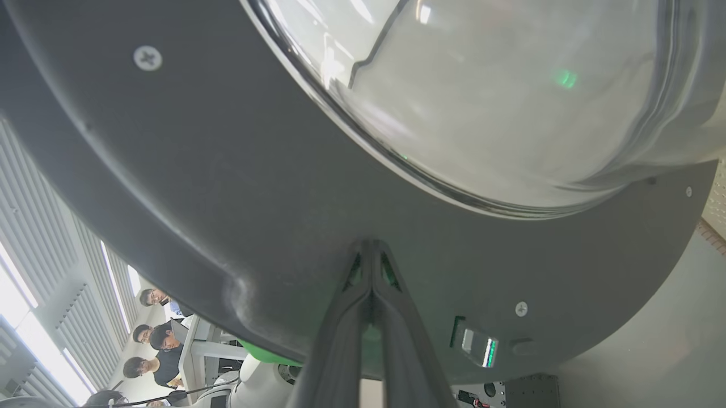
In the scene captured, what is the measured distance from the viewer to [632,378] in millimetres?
401

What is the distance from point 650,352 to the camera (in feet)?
1.29

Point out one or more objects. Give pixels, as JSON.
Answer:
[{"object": "washing machine door", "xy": [226, 187]}]

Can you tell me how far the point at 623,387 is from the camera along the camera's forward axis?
40.6 cm

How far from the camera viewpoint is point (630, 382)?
0.40 meters

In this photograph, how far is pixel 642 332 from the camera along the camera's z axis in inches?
16.12

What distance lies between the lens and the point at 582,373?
458mm
